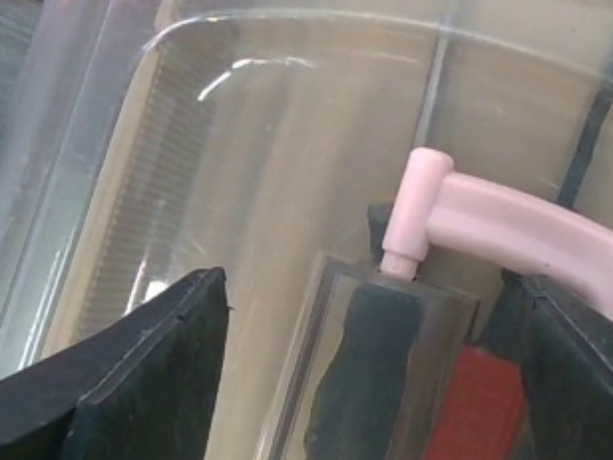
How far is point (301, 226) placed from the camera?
0.211 metres

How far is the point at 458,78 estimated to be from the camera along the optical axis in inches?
8.16

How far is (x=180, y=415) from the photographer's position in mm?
122

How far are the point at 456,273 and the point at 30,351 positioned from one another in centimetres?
10.5

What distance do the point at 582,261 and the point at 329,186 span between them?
8.2cm

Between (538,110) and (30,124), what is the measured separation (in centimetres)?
12.5

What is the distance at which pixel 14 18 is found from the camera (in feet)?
1.387

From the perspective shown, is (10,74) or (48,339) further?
(10,74)

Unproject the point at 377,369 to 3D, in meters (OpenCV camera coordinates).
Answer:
(0.015, 0.028, 0.160)

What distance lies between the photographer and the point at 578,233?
0.482 ft

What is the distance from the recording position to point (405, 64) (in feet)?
0.690

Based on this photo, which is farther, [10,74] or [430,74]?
[10,74]

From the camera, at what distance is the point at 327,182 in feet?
0.692

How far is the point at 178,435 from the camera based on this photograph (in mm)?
121

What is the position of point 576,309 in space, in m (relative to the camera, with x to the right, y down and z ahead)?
(0.042, 0.012, 0.119)

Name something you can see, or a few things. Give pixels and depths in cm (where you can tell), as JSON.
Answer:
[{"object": "pale pink handle", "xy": [552, 243], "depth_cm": 14.8}, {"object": "black-handled screwdriver", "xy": [353, 407]}]
